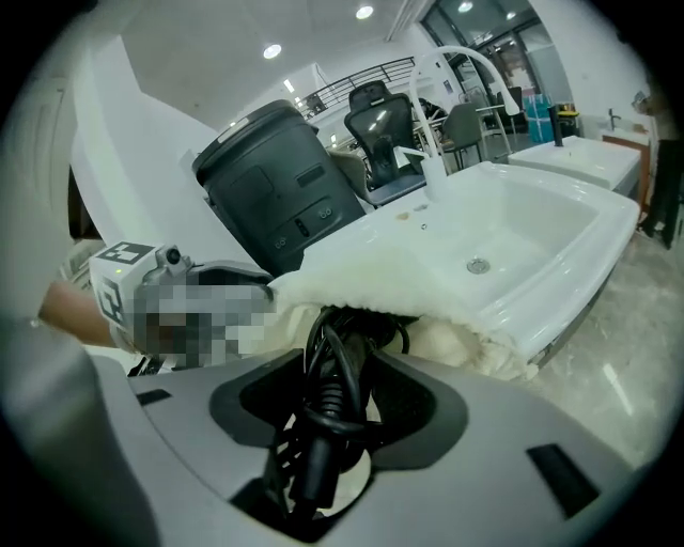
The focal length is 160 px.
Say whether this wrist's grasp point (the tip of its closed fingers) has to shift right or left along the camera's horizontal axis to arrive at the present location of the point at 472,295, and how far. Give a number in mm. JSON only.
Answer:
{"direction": "right", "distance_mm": 323}

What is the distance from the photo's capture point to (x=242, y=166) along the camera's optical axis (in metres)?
0.50

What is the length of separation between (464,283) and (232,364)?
1.514 feet

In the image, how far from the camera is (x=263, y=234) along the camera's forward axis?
637 millimetres

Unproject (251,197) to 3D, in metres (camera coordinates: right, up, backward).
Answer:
(-0.354, 0.295, -0.559)

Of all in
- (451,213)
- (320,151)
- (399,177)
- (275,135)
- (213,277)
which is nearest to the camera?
(213,277)

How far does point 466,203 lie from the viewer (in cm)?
35.8

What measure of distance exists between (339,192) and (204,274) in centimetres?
61.3

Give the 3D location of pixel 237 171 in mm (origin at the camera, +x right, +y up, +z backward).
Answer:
(-399, 387, -502)

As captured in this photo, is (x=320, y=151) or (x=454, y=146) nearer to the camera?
(x=320, y=151)

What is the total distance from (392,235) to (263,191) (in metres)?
0.51

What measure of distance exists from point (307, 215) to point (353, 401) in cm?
65.7

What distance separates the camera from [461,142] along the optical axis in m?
1.06

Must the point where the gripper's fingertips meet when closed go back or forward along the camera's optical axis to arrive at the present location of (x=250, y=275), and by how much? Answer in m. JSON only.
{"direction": "forward", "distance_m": 0.046}

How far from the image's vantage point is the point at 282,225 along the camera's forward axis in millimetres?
634

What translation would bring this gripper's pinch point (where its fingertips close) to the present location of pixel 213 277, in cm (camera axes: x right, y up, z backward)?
(-13.7, 4.7, -4.7)

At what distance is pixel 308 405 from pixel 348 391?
29 millimetres

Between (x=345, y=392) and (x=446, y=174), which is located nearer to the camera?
(x=345, y=392)

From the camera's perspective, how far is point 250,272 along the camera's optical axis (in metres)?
0.15

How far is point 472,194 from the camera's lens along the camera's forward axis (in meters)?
0.35

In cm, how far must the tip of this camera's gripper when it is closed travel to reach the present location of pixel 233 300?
8.8

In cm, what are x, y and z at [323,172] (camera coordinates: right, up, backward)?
(-7.3, 39.8, -58.8)

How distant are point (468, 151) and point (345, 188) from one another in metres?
2.21

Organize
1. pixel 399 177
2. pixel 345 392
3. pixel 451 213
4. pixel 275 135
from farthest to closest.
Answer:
pixel 399 177
pixel 275 135
pixel 451 213
pixel 345 392

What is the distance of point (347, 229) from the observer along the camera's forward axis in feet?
1.60

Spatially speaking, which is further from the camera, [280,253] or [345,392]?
[280,253]

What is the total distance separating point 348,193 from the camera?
2.194ft
